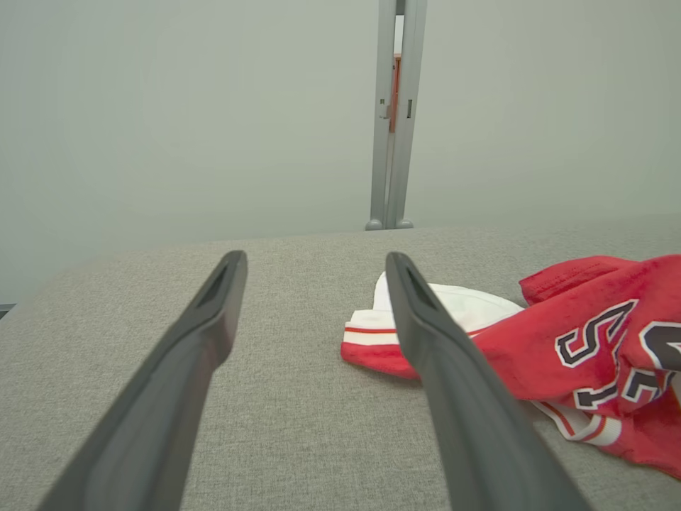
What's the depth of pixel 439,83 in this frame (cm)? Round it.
around 68 cm
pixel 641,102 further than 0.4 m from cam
yes
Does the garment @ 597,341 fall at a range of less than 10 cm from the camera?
no
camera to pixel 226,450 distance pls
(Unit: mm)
around 222 mm
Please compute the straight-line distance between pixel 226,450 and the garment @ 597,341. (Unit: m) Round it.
around 0.26 m
